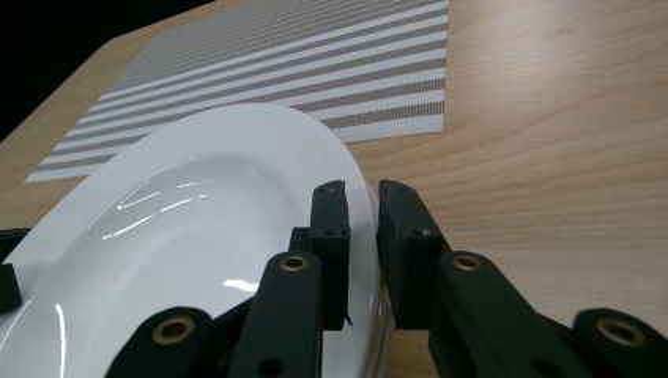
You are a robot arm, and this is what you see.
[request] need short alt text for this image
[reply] Gripper at edge of stacked white plates
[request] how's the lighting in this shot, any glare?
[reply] The scene is lit well enough to see clearly, with some bright reflections on the glossy white surface.
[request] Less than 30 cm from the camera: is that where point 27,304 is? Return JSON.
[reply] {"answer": true}
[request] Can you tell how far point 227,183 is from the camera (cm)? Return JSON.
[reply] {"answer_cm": 18.2}
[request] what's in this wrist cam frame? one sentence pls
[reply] Black gripper fingers are at the rim of a stack of white plates on a light wood table, with a striped placemat behind.
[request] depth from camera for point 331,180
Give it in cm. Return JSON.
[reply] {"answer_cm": 11.9}
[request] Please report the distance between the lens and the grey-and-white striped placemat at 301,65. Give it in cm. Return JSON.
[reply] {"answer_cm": 30.4}
